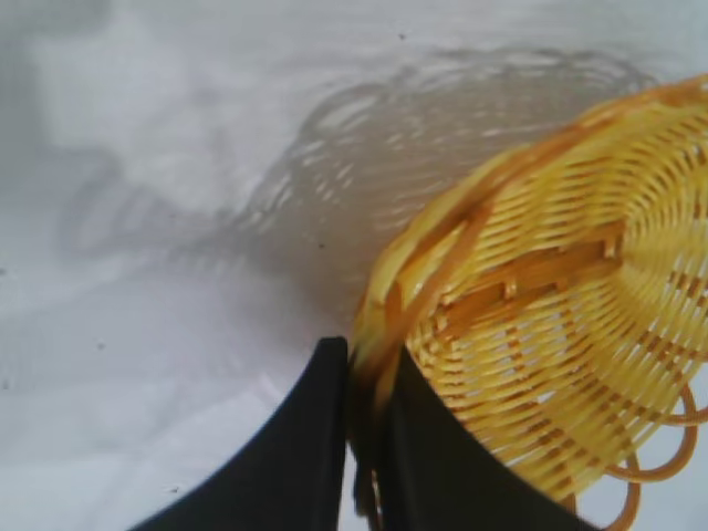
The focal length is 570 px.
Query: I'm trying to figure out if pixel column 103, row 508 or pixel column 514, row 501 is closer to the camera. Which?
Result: Pixel column 514, row 501.
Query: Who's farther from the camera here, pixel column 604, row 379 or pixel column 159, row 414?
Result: Pixel column 604, row 379.
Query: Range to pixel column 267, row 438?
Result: Roughly 8.2 centimetres.
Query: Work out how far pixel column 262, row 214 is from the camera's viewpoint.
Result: Roughly 16.3 centimetres.
